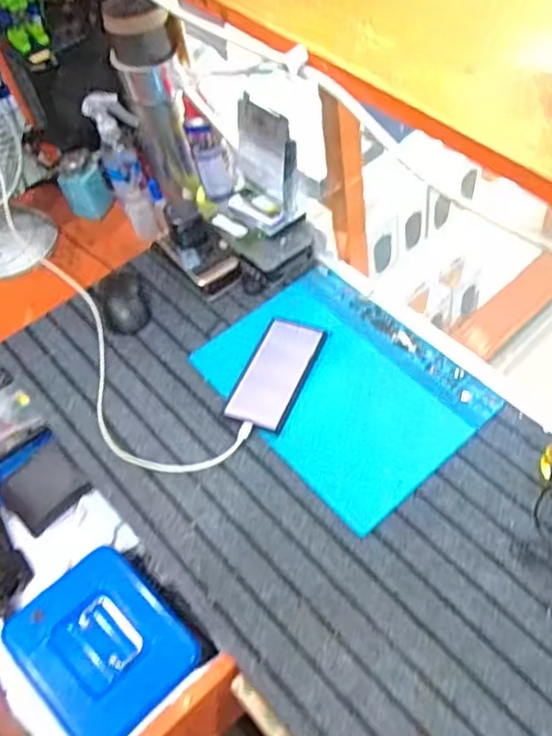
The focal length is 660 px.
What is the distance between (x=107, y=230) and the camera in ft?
3.77

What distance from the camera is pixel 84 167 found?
1095mm

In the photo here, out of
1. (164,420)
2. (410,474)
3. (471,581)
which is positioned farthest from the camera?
(164,420)

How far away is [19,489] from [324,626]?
0.52 m

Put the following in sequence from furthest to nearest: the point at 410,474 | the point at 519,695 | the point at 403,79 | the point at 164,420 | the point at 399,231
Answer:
the point at 399,231 > the point at 164,420 > the point at 410,474 > the point at 519,695 > the point at 403,79

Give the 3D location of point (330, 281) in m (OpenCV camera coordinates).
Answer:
(0.083, -0.128, 0.975)

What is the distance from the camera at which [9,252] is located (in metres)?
1.08

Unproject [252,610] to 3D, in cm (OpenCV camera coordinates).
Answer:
(-2.4, 26.2, 72.7)

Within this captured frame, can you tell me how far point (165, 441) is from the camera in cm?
87.0

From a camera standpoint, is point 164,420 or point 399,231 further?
point 399,231

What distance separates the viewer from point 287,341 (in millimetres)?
907

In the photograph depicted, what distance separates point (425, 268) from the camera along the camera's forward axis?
1.36 metres

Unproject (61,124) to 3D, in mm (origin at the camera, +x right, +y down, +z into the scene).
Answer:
(-337, -389, 1082)

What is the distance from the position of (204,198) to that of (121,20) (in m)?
0.28

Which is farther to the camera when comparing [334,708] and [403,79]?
[334,708]

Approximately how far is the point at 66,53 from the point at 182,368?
0.51m

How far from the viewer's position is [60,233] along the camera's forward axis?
1141 millimetres

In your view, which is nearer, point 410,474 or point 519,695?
point 519,695

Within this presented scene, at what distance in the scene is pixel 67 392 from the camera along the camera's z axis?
939 millimetres

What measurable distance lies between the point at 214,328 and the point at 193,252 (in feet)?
0.41

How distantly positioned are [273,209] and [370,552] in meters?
0.49

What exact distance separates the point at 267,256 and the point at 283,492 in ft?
1.19

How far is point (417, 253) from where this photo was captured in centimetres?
135.6
